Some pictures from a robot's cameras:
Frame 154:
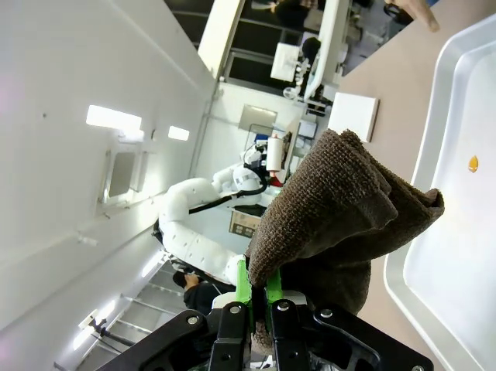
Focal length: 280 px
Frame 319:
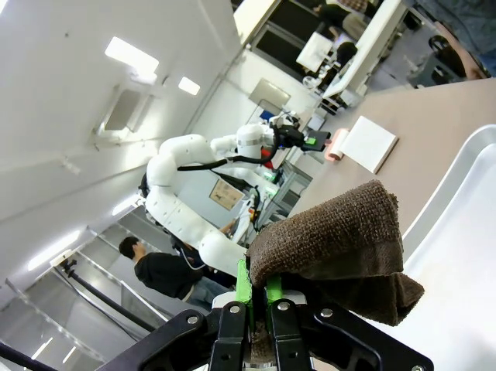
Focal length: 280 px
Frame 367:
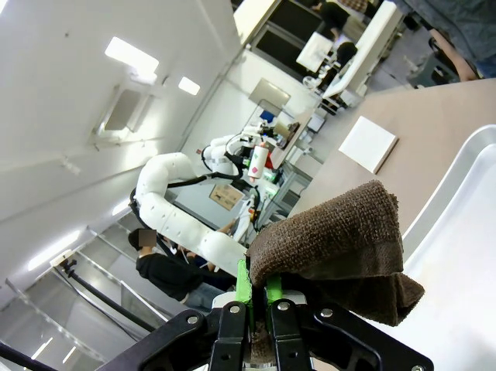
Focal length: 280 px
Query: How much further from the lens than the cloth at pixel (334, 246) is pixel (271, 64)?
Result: Close to 5.62 m.
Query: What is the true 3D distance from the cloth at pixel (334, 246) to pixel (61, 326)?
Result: They're about 3.26 m apart.
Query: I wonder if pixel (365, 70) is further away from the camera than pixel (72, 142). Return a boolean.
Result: False
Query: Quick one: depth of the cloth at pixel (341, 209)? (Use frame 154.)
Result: It's about 0.11 m away.
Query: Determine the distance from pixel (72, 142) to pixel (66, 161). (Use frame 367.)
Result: That's roughly 0.18 m.
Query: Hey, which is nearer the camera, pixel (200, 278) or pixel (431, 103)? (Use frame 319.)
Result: Closer: pixel (431, 103)
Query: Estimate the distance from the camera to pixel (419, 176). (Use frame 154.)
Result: 0.33 m.
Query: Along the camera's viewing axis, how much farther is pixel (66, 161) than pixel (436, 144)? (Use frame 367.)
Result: by 1.90 m
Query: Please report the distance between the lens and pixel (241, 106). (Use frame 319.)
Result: About 5.90 m from the camera.
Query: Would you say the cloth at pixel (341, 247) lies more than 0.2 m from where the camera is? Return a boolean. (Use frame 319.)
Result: False
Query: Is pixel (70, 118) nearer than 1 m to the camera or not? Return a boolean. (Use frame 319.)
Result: False
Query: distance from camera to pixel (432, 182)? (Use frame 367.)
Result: Pixel (432, 182) sits about 0.41 m away.
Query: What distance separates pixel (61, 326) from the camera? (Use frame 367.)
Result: Somewhere near 2.28 m.
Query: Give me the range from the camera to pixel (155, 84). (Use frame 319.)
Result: 3.35 m.
